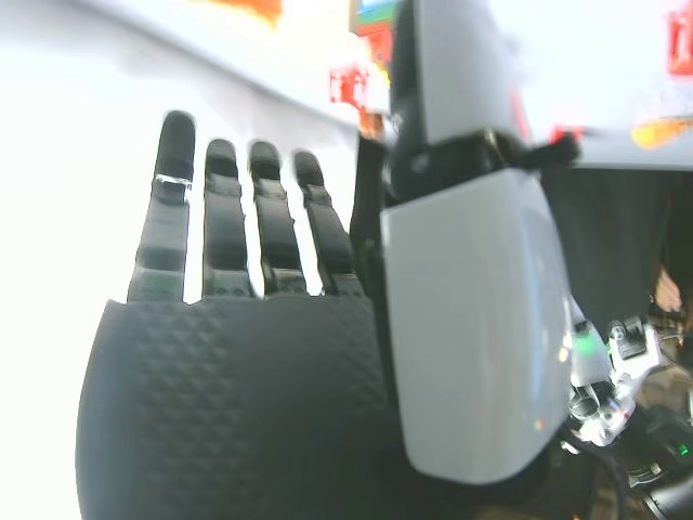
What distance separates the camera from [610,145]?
0.553 meters

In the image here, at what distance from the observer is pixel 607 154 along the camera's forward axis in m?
0.606

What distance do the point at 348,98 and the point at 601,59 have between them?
0.245 metres

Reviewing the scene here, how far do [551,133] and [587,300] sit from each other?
58.7 centimetres

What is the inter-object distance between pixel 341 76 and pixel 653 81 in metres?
0.316

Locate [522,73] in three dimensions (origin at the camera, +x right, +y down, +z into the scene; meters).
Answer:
(0.175, -0.199, 0.338)

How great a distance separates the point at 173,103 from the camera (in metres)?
0.394

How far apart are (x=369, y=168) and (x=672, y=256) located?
934 millimetres

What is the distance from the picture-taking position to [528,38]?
0.912 feet

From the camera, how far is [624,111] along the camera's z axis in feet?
1.322

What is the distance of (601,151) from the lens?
587mm

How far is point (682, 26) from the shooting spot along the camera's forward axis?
0.218 metres

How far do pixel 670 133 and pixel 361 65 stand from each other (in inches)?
15.96

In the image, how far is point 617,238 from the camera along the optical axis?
91.4cm

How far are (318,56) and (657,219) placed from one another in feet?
3.470

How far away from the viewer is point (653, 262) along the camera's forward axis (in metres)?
0.926

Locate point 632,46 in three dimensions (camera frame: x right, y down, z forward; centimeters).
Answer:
(23.5, -18.6, 27.0)

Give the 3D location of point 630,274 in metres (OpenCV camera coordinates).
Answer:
(0.776, 0.013, 0.918)
